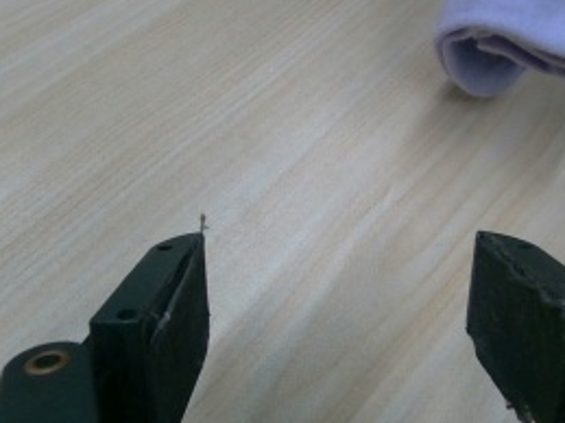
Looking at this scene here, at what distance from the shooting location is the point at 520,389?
75 mm

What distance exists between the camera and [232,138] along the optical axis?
156 mm

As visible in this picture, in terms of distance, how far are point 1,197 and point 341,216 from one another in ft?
0.328

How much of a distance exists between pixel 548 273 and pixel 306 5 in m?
0.152

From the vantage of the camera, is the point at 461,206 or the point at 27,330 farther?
the point at 461,206

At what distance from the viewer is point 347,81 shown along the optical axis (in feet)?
0.566

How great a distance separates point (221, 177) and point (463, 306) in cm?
8.2

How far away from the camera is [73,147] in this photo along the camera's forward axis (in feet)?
0.493

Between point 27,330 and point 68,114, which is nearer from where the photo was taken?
point 27,330

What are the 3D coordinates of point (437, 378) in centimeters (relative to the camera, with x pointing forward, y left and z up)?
(12.1, -4.1, -4.4)

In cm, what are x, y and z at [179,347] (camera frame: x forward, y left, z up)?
(7.7, 1.7, -2.2)

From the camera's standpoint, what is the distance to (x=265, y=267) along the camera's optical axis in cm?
13.4

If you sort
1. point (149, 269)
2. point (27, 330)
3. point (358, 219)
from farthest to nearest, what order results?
point (358, 219)
point (27, 330)
point (149, 269)

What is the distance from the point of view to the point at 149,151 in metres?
0.152

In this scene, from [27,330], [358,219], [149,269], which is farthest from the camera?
[358,219]

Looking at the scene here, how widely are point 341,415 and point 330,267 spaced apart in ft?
0.132

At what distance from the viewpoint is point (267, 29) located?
0.183 m

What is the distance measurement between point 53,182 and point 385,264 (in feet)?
0.333

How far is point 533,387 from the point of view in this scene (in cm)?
7.1

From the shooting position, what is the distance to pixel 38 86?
162 millimetres

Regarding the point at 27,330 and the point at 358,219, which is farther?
the point at 358,219

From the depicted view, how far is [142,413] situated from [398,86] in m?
0.144

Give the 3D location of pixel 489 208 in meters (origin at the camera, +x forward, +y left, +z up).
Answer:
(0.149, -0.067, 0.001)
